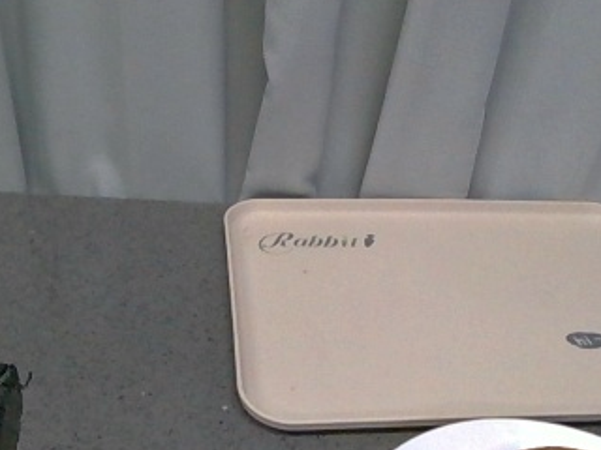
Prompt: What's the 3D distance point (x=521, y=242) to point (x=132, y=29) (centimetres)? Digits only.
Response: 38.2

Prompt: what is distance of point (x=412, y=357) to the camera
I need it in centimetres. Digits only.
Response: 52.8

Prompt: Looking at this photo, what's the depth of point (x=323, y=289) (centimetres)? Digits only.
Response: 58.5

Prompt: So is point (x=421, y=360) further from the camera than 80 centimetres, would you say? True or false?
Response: false

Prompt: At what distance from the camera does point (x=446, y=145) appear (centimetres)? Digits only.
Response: 66.8

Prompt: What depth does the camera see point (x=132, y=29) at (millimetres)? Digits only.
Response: 594

